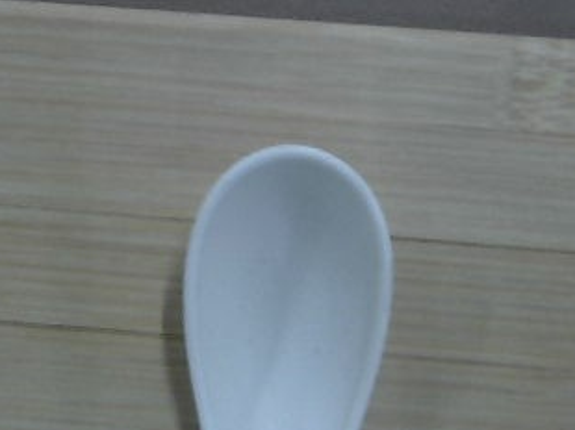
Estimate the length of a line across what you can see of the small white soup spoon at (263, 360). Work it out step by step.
True span ~ 3.6 cm
Endpoints: (188, 360), (381, 360)
Span in the image = 381 - 188 = 193 px
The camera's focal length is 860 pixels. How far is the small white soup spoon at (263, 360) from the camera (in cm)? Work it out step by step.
Distance = focal length * true span / span in the image = 860 * 3.6 / 193 = 16.0 cm
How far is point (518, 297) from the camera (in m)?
0.168
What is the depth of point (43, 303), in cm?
17.0
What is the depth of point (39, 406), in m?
0.168
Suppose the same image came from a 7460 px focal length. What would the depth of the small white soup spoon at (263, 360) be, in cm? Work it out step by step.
Distance = focal length * true span / span in the image = 7460 * 3.6 / 193 = 139.2 cm
